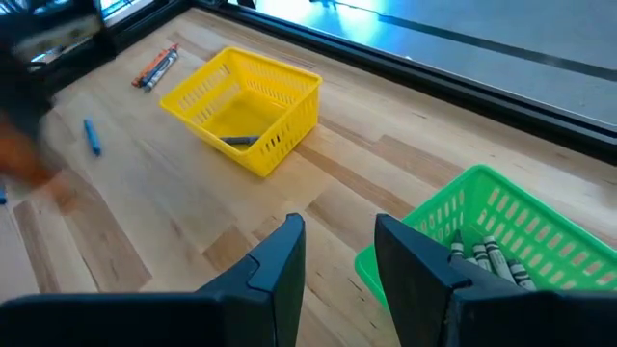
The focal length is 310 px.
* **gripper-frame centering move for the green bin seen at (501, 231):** right by 0.121 m, then down by 0.060 m
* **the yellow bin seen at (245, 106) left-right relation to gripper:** left
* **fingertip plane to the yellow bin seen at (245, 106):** 0.300 m
